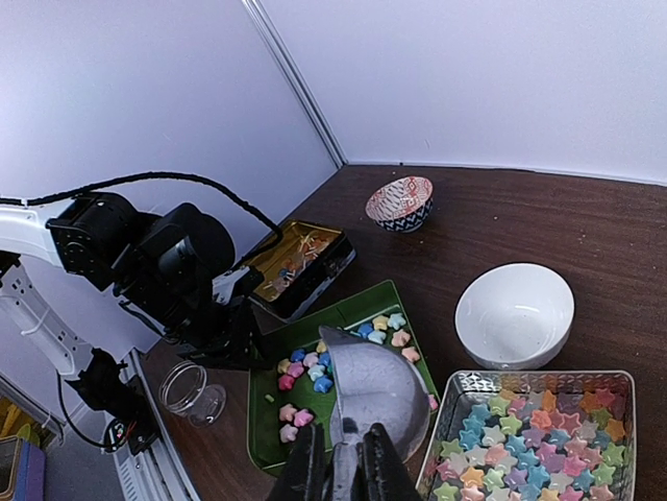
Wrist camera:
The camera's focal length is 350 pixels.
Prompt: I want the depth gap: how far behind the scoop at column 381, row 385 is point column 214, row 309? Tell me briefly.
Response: Close to 23.5 cm.

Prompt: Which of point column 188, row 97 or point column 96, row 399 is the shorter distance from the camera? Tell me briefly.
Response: It looks like point column 96, row 399 is nearer.

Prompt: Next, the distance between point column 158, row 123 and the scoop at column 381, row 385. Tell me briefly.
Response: Somewhere around 74.6 cm.

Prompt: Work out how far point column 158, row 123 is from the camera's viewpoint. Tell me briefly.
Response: Estimated at 66.1 cm.

